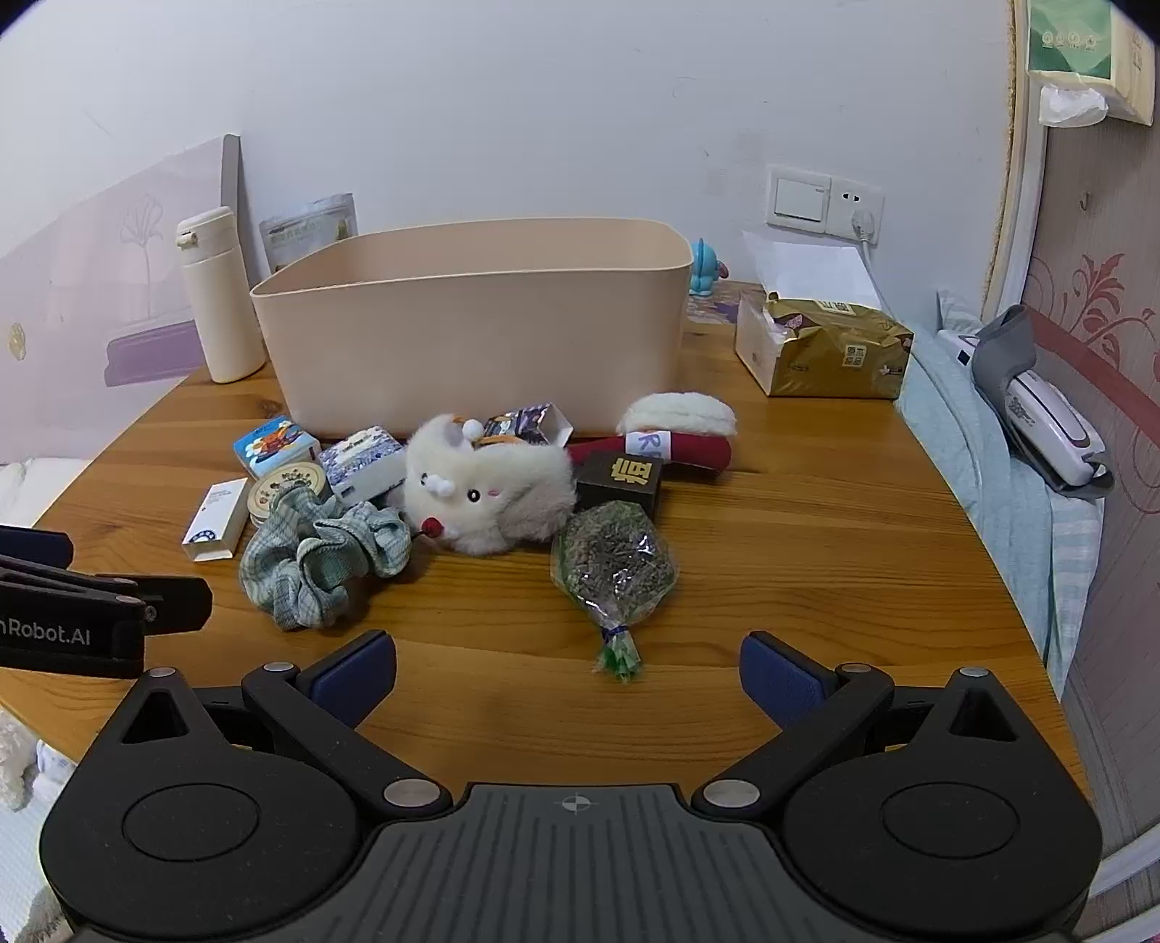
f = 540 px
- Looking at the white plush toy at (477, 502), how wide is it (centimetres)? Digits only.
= 5.6
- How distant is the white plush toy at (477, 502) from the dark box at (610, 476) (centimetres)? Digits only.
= 6.5
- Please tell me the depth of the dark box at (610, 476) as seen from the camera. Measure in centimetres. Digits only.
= 26.4
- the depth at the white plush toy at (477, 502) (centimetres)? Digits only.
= 25.1
